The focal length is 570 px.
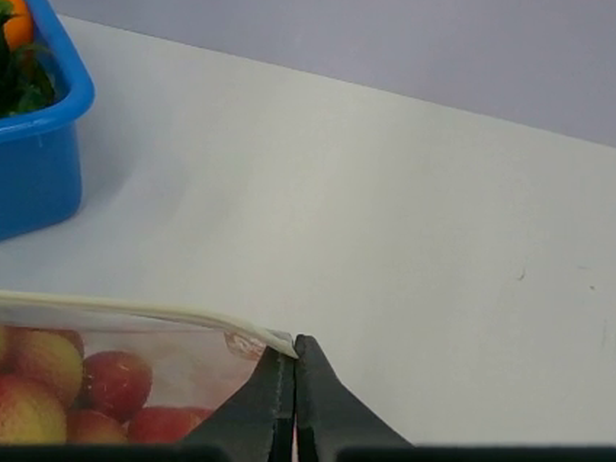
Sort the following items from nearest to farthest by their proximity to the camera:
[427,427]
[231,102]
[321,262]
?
1. [427,427]
2. [321,262]
3. [231,102]

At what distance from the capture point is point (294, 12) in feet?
2.029

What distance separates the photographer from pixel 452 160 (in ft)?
1.905

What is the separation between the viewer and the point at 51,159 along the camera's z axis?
0.425m

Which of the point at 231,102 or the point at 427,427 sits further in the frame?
the point at 231,102

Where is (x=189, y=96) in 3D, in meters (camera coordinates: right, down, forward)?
(-0.127, -0.143, 0.619)

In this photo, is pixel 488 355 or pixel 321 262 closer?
pixel 488 355

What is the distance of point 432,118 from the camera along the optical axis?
2.049 feet

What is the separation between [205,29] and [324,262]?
0.342 metres

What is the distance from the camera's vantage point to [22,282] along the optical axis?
1.446 ft

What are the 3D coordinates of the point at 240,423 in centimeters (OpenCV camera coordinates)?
(-1.0, 3.0, 8.6)

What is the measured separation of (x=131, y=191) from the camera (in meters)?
0.518

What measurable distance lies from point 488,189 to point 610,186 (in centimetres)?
12.9

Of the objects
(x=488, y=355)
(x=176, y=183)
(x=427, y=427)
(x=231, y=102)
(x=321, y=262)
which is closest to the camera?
(x=427, y=427)

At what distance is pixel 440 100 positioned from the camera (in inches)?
25.20

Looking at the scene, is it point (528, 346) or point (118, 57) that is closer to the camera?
point (528, 346)

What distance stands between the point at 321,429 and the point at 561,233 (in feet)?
1.636

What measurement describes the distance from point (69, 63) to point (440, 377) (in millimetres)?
360

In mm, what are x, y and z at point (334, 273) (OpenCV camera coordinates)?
(22, 36, 471)

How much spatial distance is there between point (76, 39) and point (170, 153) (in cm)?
23.5

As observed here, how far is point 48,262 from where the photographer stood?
0.456 meters

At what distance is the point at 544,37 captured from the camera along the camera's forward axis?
0.560 m

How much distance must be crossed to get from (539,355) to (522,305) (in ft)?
0.151
